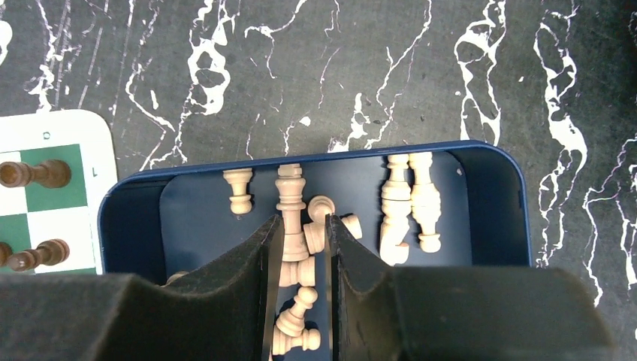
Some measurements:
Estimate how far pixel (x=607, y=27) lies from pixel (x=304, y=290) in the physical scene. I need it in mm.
Around 236 millimetres, point to point.

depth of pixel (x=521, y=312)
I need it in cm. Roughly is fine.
About 3 centimetres from the camera.

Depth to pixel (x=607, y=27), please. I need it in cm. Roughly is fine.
Estimated at 19 centimetres.

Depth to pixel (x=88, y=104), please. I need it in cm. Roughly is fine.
It's about 19 centimetres away.

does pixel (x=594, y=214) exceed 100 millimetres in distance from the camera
yes

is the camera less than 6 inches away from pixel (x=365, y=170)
no

